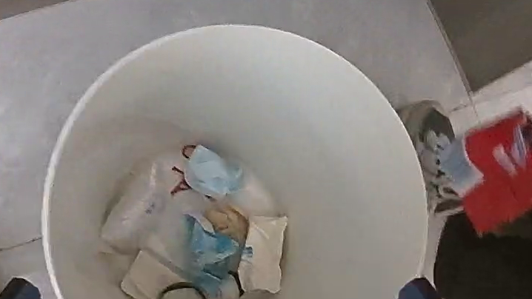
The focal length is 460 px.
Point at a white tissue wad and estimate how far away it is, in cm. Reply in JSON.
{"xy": [266, 233], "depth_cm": 48.2}
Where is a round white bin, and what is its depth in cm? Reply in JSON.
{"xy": [270, 100], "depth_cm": 36.6}
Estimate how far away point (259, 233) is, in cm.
47.8
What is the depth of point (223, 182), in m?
0.501
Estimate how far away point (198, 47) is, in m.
0.286
